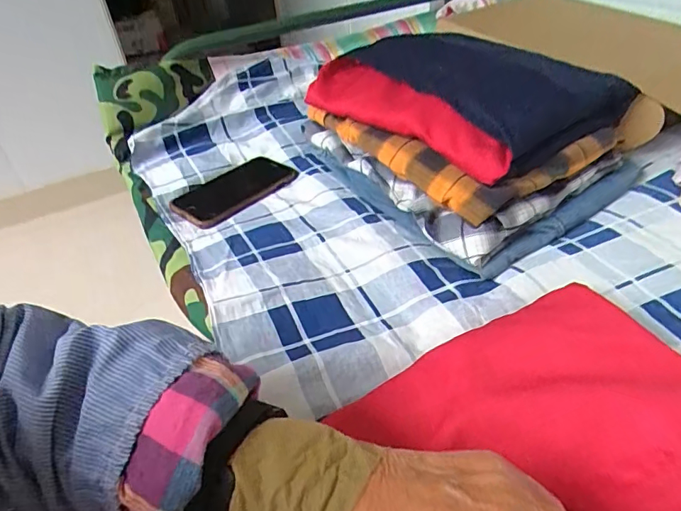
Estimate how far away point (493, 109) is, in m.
0.579
